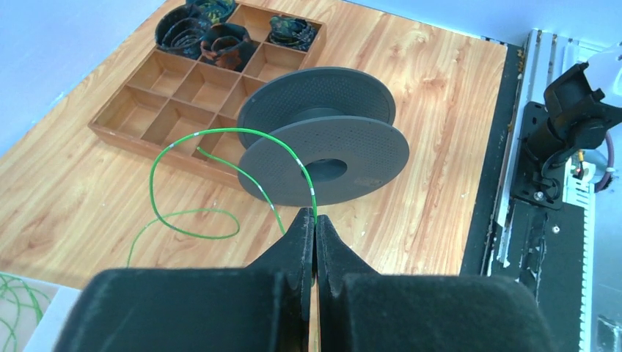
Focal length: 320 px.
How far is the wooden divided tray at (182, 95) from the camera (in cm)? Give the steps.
True size ≈ 41.6 cm
Edges: (90, 128), (325, 27)
Size in pixels = √((325 − 90)² + (128 − 27)²) = 256 px
Distance = focal length × true size ÷ size in pixels = 320 × 41.6 ÷ 256 = 52.0 cm
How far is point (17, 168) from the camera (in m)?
0.485
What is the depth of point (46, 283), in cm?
40.0
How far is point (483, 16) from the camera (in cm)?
67.2
